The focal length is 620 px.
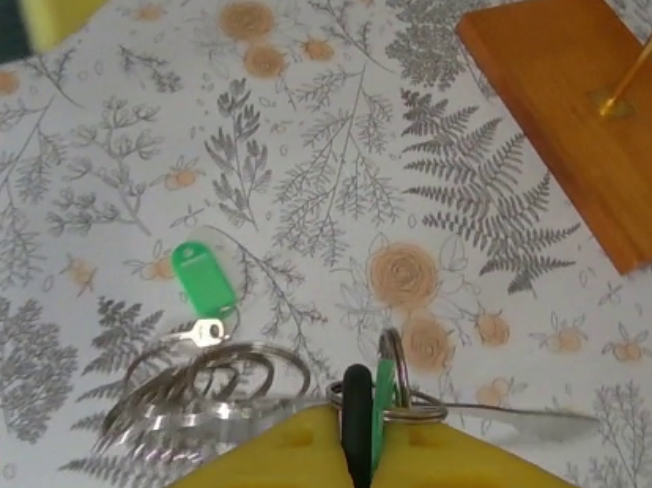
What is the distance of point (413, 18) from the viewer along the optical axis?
17.56 inches

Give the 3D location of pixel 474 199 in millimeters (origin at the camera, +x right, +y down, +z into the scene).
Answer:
(92, -28, 378)

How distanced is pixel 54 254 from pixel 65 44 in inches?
6.04

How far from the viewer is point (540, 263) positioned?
36.1 cm

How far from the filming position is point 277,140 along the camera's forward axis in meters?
0.383

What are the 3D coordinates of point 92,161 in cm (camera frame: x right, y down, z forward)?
(-13.7, -4.9, 36.4)

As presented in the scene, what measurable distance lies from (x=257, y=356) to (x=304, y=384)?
0.028 metres

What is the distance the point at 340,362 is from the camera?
0.323 meters

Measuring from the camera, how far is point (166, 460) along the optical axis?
295 millimetres

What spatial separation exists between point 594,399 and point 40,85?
37.5cm

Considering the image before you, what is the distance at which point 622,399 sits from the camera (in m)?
0.328

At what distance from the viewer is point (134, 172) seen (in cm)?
36.3

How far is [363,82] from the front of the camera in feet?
1.352

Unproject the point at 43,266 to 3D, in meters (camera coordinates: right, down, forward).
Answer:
(-0.149, 0.012, 0.332)

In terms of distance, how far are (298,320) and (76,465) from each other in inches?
4.86

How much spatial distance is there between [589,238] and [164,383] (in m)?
0.260

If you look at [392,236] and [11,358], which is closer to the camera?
[11,358]

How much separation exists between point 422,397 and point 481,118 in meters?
0.195

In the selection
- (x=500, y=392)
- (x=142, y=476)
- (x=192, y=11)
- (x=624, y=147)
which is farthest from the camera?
(x=192, y=11)

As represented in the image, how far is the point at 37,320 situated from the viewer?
0.318 m

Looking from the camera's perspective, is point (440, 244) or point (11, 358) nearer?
point (11, 358)

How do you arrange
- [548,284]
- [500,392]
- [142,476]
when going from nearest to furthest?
1. [142,476]
2. [500,392]
3. [548,284]

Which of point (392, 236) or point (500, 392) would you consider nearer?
point (500, 392)
